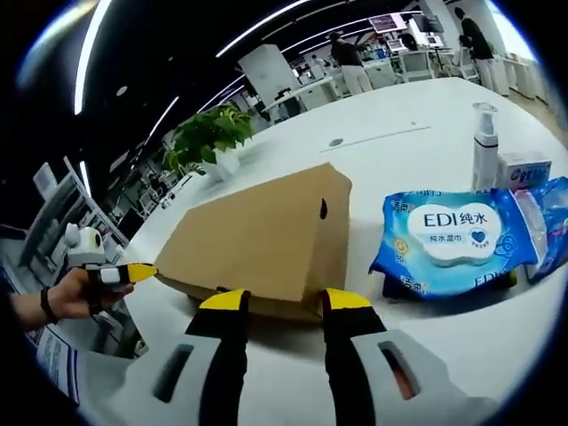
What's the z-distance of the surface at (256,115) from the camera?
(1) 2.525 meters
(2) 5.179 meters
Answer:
(2)
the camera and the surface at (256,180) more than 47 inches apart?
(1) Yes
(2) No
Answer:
(2)
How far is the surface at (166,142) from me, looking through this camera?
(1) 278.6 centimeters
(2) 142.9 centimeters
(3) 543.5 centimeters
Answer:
(3)
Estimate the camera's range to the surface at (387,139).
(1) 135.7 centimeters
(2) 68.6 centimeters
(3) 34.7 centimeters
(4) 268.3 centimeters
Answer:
(3)
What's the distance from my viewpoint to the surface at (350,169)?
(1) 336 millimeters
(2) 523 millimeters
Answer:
(1)
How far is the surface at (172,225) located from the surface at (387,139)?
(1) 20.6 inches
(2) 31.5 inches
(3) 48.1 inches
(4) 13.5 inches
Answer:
(2)
